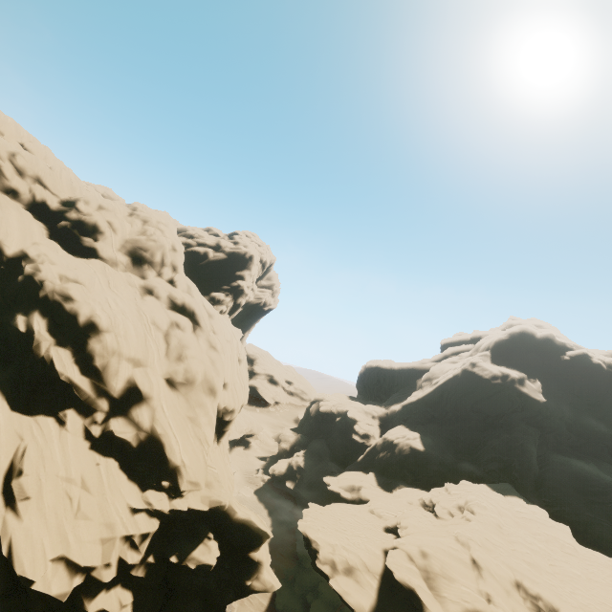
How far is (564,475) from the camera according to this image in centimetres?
4744

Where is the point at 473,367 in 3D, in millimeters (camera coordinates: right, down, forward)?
(33832, 12434, 61688)

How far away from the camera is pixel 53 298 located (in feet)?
74.1

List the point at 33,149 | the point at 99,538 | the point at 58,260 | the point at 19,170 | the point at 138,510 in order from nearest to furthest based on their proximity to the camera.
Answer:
1. the point at 99,538
2. the point at 138,510
3. the point at 58,260
4. the point at 19,170
5. the point at 33,149

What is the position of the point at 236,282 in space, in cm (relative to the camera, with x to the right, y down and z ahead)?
(-1141, -386, 5038)

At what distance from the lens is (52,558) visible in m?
14.8

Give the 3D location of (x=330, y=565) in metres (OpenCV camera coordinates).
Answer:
(2.27, 24.19, 28.52)

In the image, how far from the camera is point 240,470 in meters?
66.1

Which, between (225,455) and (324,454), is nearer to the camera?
(225,455)

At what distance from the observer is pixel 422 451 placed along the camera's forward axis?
51.5 meters

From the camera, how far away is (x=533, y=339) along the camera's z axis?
6788 cm

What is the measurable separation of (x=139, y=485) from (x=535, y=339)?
78348 millimetres

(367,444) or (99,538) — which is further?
(367,444)

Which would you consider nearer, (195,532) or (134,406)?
(195,532)

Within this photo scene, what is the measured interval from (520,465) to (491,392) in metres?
12.2

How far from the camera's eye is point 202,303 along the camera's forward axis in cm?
3253

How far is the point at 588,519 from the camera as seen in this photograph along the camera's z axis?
139ft

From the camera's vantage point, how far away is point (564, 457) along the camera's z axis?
50.8 metres

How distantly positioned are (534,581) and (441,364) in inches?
1926

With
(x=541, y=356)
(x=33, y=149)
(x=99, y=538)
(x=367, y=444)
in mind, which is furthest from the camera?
(x=541, y=356)

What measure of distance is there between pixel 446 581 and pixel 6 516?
31823 mm

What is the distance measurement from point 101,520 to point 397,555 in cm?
2523

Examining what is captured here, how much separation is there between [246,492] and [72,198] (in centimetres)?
5397
